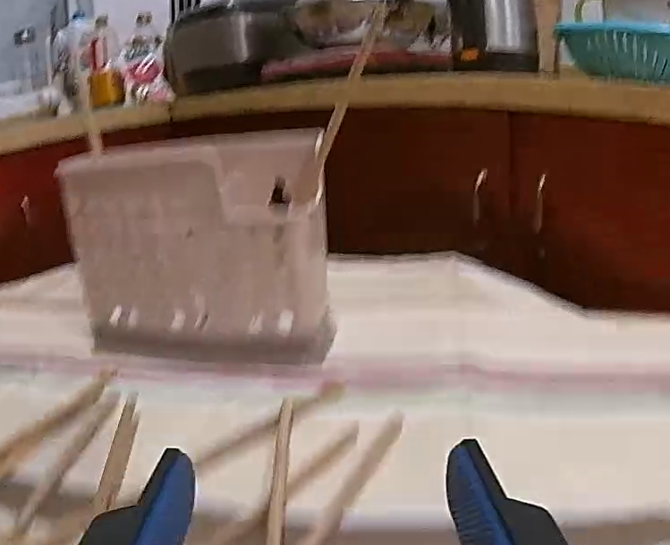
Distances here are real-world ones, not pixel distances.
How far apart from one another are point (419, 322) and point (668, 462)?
217 mm

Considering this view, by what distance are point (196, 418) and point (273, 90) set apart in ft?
2.27

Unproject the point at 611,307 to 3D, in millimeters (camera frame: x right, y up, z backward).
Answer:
(343, -37, -620)

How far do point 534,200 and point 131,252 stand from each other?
0.49m

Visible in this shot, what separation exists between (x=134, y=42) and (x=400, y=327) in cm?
128.1

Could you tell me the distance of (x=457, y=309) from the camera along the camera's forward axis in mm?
439

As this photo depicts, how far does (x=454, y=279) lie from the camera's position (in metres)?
0.53

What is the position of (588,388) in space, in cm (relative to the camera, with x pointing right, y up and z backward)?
(16.1, -7.1, -31.6)

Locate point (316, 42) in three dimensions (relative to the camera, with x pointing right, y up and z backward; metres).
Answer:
(-0.035, 0.469, -1.050)

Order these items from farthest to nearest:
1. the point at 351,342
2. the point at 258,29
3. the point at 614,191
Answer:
the point at 258,29
the point at 614,191
the point at 351,342

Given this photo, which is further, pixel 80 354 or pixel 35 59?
pixel 35 59

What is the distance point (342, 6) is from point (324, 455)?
92.9 centimetres

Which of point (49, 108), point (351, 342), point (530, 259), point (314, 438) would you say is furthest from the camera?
point (49, 108)

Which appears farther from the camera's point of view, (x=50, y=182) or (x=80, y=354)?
(x=50, y=182)

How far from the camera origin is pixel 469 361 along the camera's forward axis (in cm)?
35.6

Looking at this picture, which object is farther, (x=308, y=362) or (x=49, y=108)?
(x=49, y=108)

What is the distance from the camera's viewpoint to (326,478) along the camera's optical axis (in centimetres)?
25.6

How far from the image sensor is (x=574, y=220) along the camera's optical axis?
0.63 m

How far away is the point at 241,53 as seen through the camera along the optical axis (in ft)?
3.76

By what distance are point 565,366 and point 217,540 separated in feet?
0.81

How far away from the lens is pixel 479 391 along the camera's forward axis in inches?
12.58

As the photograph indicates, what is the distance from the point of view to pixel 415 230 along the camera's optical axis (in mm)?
782

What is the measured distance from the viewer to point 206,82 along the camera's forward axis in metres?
1.19
